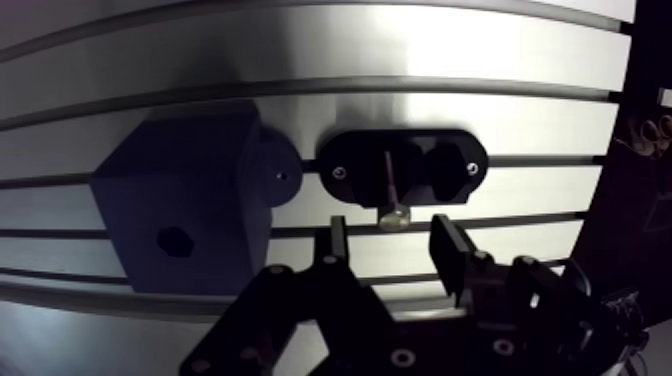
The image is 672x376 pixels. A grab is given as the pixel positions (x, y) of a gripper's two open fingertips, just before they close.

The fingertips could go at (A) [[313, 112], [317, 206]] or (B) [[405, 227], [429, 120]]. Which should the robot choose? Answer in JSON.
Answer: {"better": "B", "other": "slips"}

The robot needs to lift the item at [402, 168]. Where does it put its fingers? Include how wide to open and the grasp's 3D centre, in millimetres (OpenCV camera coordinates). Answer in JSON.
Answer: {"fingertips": [[405, 221], [416, 131]], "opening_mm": 58, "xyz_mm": [50, -7, 210]}

